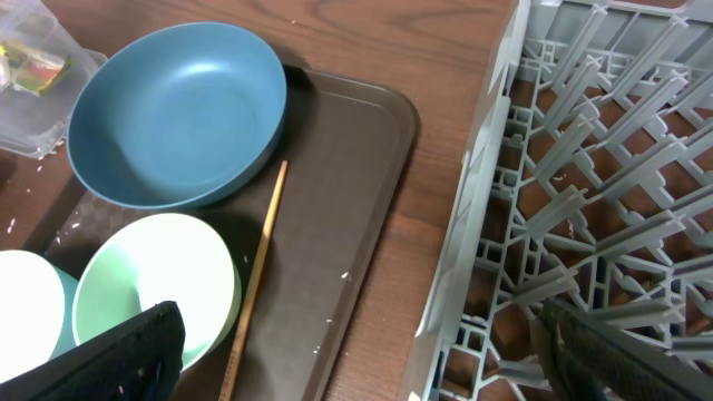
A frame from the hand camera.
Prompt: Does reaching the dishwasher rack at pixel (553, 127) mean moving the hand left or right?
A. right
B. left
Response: A

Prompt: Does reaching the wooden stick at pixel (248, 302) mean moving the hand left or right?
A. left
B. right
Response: A

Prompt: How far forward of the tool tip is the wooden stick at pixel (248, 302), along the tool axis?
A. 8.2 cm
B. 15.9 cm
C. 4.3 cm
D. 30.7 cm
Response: B

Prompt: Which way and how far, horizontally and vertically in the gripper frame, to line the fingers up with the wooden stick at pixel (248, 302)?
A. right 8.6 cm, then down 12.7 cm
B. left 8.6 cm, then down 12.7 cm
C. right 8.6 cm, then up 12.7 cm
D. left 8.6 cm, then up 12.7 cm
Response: B

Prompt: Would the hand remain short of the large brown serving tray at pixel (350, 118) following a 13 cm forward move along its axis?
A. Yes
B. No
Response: A

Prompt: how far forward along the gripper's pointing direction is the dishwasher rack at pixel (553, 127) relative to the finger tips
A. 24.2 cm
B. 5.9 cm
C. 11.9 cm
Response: A

